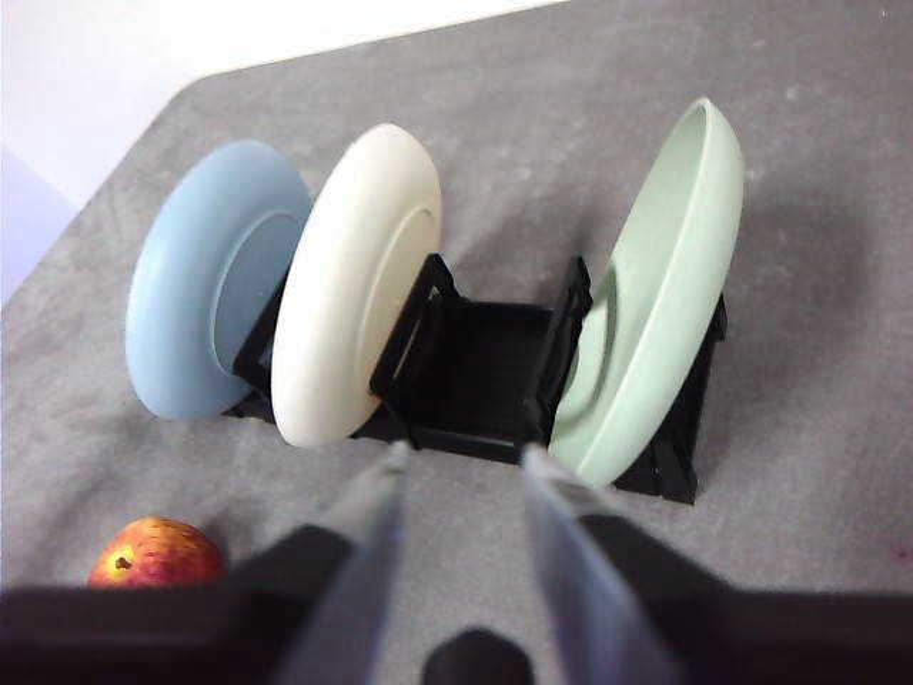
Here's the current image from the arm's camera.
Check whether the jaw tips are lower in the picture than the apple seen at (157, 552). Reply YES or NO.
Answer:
NO.
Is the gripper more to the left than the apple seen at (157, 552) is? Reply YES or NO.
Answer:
NO.
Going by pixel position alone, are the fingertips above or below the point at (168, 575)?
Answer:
Above.
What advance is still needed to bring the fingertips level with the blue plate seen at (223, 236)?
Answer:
26.2 centimeters.
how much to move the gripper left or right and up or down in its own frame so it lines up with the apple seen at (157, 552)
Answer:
18.5 centimeters left and 18.6 centimeters down.
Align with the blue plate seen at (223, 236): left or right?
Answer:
Left.
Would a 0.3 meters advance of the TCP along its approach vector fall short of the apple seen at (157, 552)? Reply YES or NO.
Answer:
NO.
